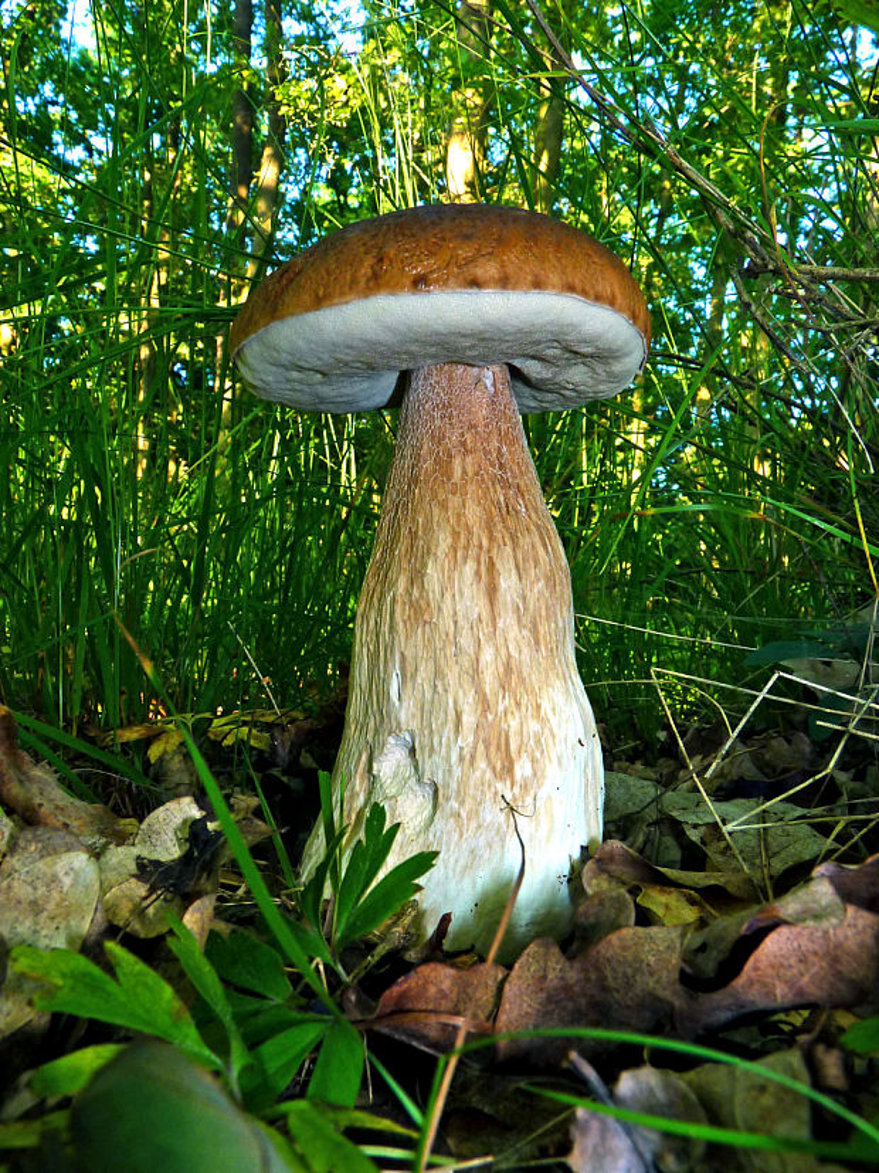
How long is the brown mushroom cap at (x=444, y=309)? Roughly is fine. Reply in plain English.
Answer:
My estimate is 0.12 m.
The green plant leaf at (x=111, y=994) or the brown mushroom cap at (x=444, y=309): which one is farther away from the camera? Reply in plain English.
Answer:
My answer is the brown mushroom cap.
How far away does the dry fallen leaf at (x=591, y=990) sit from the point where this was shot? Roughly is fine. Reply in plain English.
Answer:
0.19 m from the camera.
